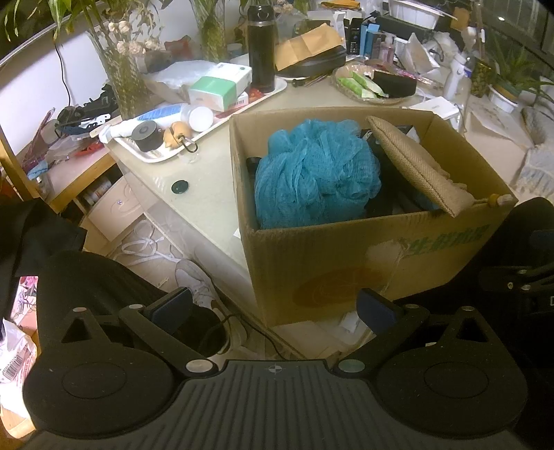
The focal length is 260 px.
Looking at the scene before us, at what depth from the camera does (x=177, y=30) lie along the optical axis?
73.6 cm

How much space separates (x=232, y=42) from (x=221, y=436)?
1.153 meters

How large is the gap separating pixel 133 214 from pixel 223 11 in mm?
696

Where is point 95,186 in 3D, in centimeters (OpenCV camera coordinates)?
(-57.0, -13.8, 66.6)

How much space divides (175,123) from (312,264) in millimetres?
409

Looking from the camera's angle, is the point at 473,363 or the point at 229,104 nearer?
the point at 473,363

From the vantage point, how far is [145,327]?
0.243ft

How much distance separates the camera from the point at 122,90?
1.397ft

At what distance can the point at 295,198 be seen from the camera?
0.605 feet

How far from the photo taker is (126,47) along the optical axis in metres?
0.249

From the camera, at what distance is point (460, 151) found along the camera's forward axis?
22.7 cm

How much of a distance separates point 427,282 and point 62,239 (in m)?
0.586

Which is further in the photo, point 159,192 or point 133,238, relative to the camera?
point 133,238

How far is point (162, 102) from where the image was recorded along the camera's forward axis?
51.6cm

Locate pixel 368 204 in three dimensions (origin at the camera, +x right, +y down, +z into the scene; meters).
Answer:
(0.078, -0.021, 0.203)

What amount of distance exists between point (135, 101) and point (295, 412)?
0.616m

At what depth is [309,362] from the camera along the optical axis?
0.061 metres

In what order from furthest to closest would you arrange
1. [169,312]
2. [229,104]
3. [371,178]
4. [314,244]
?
[229,104] → [371,178] → [314,244] → [169,312]

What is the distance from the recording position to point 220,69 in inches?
18.87

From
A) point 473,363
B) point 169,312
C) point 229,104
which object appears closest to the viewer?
point 473,363

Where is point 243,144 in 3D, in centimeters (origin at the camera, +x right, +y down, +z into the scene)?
(-3.2, -8.9, 25.7)

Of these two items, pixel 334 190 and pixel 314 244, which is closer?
pixel 314 244

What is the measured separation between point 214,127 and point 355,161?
37.1 cm
